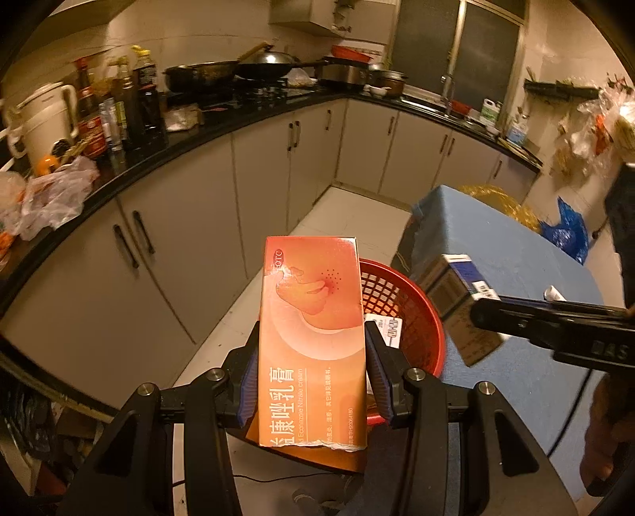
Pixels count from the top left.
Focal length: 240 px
Of the two, the red basket at x=389, y=293 and the orange cream box at x=312, y=359, the one nearest the camera is the orange cream box.
The orange cream box at x=312, y=359 is approximately 4 cm in width.
The direct distance between the red basket at x=389, y=293 and the orange cream box at x=312, y=359 works out to 25 cm.
